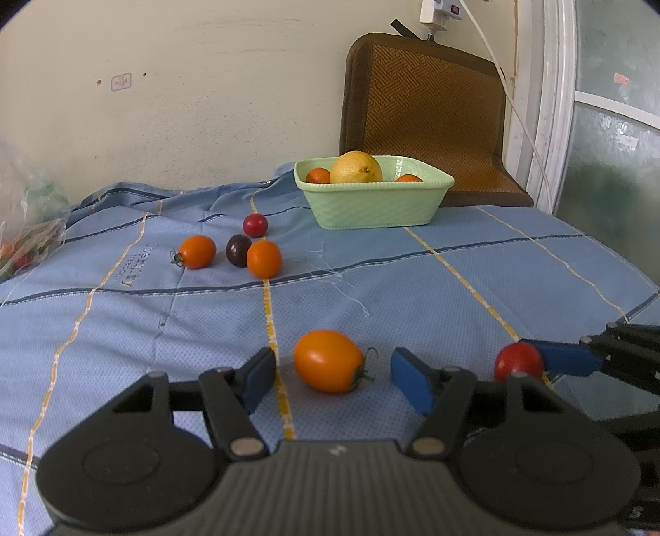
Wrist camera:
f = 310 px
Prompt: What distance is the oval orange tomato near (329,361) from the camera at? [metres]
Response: about 0.137 metres

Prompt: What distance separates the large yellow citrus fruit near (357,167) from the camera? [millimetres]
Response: about 346 millimetres

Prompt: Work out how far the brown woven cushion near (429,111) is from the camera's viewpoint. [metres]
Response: about 0.458 metres

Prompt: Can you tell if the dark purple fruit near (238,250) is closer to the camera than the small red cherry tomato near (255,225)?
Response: yes

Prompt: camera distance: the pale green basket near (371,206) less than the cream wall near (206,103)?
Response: yes

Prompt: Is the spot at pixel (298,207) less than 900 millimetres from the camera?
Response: yes

